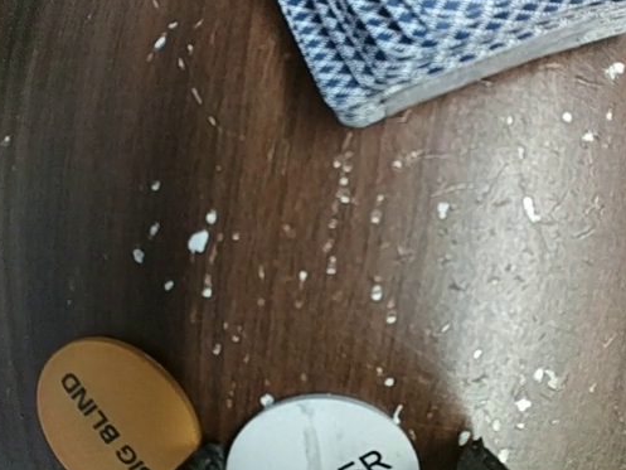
Q: Can you tell how far point 192,430 is from the camera in inches? Return JSON.
A: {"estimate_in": 3.6}
Q: Give the depth of the white dealer disc @ 324,466 relative to the camera. Use inches. Return JSON.
A: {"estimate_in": 3.5}
Q: What distance separates the table @ 528,303 from the camera in inches? Return JSON.
A: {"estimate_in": 3.5}
Q: Say the depth of point 135,364. Use inches. Return JSON.
A: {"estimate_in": 3.6}
